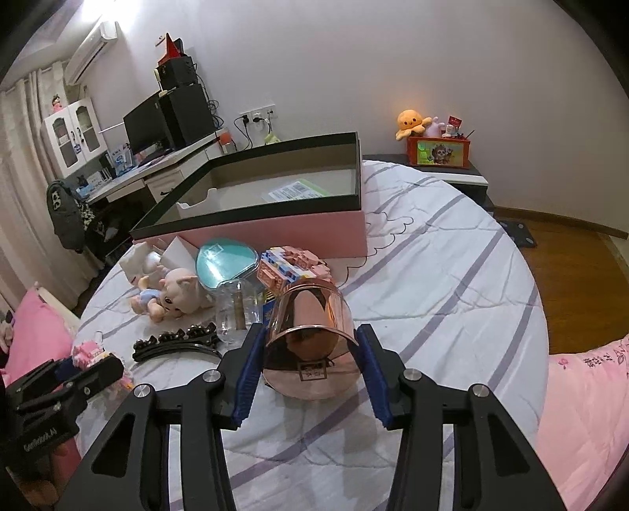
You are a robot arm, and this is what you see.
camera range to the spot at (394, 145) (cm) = 121.3
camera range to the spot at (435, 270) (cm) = 17.9
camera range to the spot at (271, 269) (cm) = 16.4
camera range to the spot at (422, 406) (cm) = 5.8
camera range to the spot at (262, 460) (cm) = 10.4
